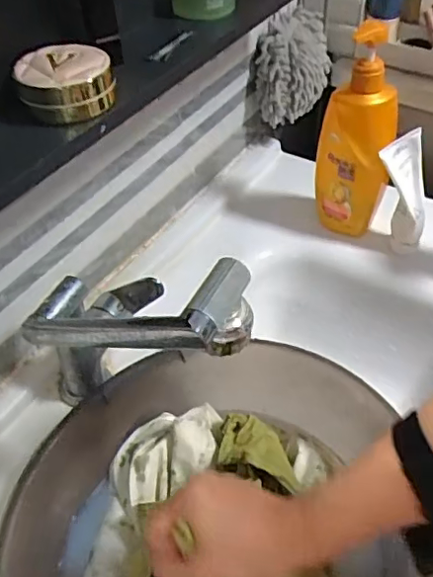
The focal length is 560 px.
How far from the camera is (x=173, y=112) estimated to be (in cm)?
68.7

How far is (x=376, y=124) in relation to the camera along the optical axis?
66.8 cm

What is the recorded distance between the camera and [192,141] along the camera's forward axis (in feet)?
2.41

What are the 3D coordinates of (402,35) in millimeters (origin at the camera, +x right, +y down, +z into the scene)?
(278, -377, 841)

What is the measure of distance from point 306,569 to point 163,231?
502 mm

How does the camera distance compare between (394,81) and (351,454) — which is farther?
(394,81)

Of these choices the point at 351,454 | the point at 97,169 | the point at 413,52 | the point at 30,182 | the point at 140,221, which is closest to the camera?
the point at 30,182

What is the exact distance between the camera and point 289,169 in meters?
0.90

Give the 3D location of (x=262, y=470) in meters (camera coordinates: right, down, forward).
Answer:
(0.043, 0.172, 0.515)

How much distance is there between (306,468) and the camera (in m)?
0.55

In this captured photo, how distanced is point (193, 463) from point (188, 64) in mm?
380

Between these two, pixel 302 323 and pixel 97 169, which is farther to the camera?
pixel 302 323

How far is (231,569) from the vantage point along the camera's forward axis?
34.3cm

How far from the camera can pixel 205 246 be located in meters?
0.76

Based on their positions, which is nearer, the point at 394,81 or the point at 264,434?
the point at 264,434

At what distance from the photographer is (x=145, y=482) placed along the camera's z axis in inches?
21.98

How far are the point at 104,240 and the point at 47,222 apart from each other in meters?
0.10

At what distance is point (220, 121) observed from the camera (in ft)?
2.60

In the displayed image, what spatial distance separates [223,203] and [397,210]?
0.804 feet

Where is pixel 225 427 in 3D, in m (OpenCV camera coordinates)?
(0.010, 0.143, 0.566)

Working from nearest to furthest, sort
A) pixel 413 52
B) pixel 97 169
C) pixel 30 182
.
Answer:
1. pixel 30 182
2. pixel 97 169
3. pixel 413 52

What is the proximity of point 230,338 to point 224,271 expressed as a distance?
0.05m

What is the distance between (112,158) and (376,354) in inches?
16.34
